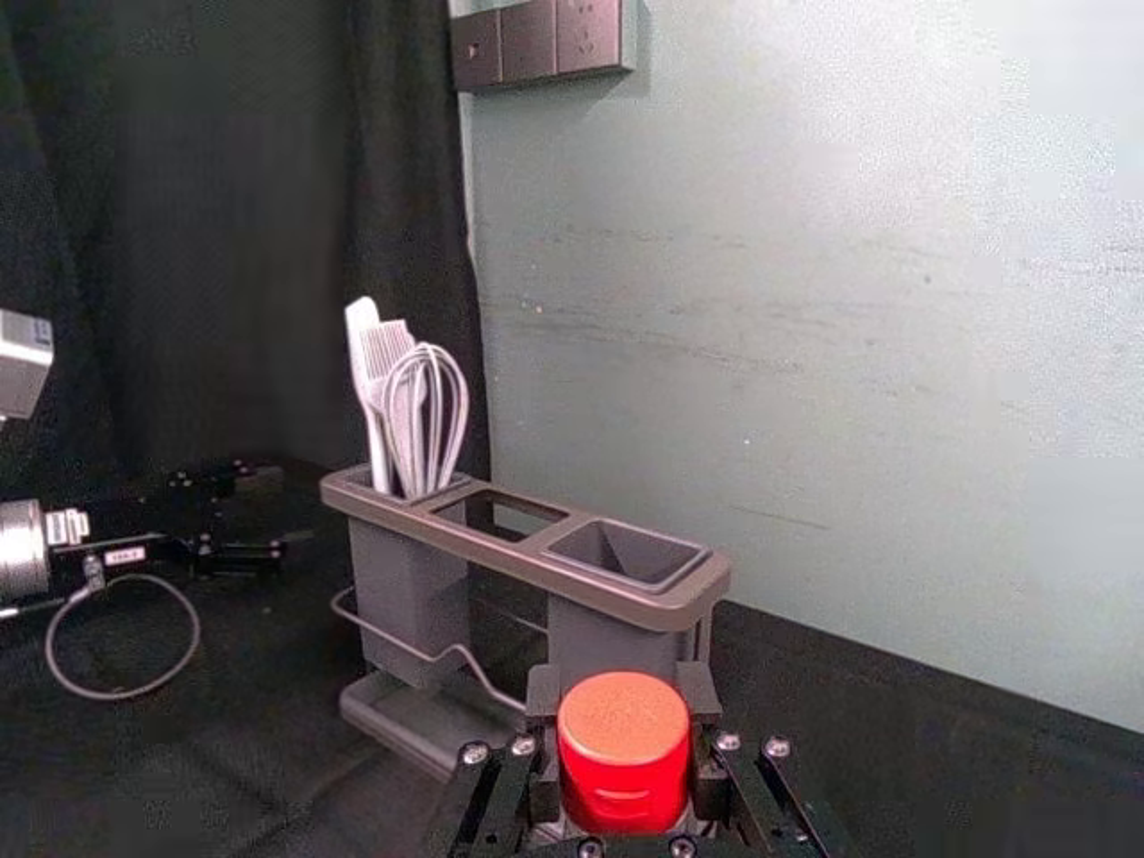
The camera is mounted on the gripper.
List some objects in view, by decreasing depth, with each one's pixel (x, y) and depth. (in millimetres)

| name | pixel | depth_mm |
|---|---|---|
| gray switch panel | [476, 38] | 898 |
| gray switch panel | [528, 31] | 849 |
| black curtain | [195, 195] | 827 |
| gray switch panel | [592, 34] | 802 |
| white spatula | [369, 365] | 393 |
| gray utensil holder | [621, 596] | 287 |

